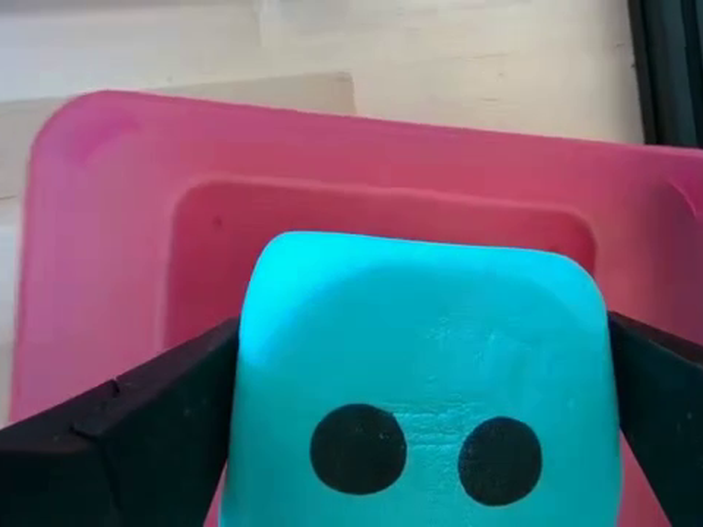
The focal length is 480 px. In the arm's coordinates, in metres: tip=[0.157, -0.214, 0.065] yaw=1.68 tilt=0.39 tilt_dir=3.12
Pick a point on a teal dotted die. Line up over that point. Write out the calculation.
Teal dotted die: pixel (422, 381)
Going straight down, the gripper lands at: (436, 342)
Offset right in the picture ~ -0.006 m
Offset up in the picture ~ -0.003 m
Picture right, in the arm's axes = (cos(yaw), sin(yaw)) = (cos(1.68), sin(1.68)) = (-0.109, 0.994)
Picture up, in the arm's axes = (-sin(yaw), cos(yaw)) = (-0.994, -0.109)
Move = offset right * picture right + offset up * picture up = -0.006 * (-0.109, 0.994) + (-0.003) * (-0.994, -0.109) = (0.004, -0.006) m
New position = tip + move = (0.157, -0.214) + (0.004, -0.006) = (0.161, -0.220) m
Distance to move = sqrt(0.004**2 + (-0.006)**2) = 0.007 m
Lined up before moving (within 0.02 m)? 0.007 < 0.02, so yes
